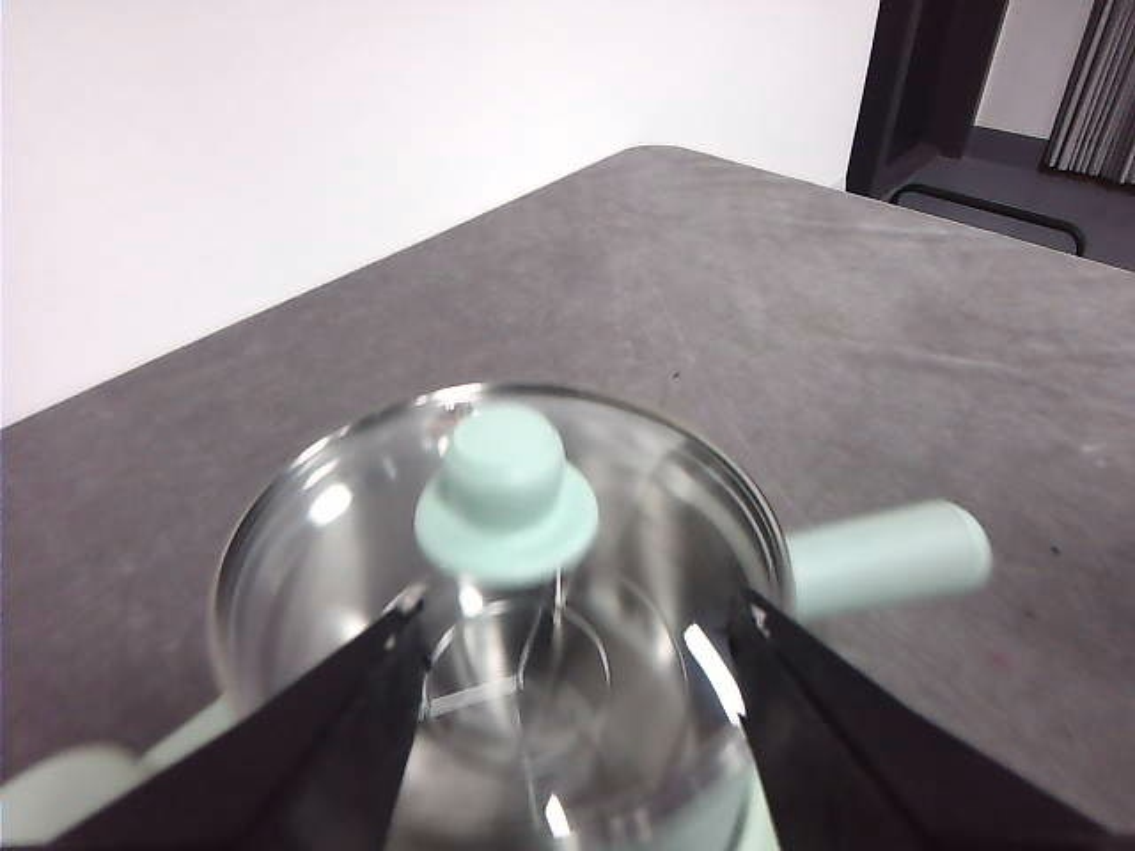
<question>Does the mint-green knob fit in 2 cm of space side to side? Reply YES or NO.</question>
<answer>NO</answer>
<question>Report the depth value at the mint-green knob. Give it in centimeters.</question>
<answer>The depth is 20.4 cm.</answer>
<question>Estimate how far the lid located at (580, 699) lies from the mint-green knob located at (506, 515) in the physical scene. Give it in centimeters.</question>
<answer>They're about 9.4 cm apart.</answer>
